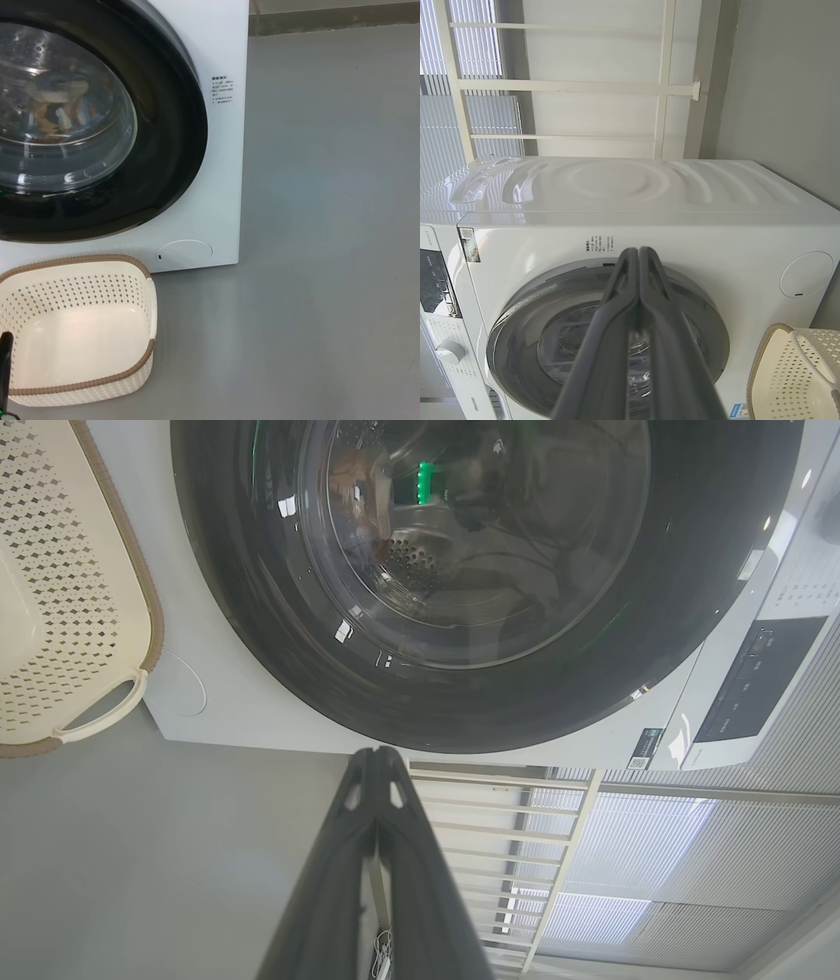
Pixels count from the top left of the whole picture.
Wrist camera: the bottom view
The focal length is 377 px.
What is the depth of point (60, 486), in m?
0.318
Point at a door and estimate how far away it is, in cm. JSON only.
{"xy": [261, 622], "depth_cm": 35.8}
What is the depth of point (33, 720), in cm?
30.9
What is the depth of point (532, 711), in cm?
37.7
